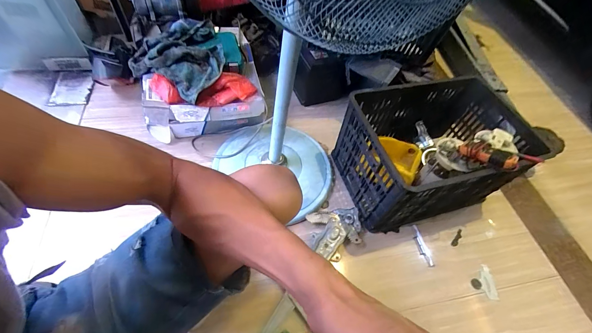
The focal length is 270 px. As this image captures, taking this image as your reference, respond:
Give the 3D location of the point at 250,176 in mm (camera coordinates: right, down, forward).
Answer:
(-63, 14, 372)

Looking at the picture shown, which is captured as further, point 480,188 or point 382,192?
point 480,188

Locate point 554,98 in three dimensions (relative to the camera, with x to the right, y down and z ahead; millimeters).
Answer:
(1238, -326, 1294)

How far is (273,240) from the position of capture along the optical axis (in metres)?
0.252

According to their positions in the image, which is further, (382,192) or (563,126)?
(563,126)

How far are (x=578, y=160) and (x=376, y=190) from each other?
0.972 meters

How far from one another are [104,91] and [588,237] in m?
1.742

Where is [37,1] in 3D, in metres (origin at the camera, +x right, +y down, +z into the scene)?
(-0.823, -0.527, 0.859)

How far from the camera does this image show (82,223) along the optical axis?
778mm

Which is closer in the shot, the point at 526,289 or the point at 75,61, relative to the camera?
the point at 526,289

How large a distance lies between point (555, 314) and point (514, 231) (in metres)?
0.240

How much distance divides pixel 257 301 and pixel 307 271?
54.0 cm

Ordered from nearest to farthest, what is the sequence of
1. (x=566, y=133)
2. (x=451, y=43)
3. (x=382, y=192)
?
(x=382, y=192) → (x=566, y=133) → (x=451, y=43)

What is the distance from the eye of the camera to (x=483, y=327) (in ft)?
2.343

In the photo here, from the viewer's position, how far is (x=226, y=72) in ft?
2.880

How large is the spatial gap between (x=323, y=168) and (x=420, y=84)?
0.395 m

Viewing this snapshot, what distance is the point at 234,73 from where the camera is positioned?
2.908 feet

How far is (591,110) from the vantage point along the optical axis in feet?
3.892

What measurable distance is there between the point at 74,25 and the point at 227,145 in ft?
2.086

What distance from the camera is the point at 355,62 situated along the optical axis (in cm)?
96.0

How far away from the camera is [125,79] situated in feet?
3.058

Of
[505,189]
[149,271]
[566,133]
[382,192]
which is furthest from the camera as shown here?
[566,133]

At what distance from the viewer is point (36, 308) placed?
1.053ft
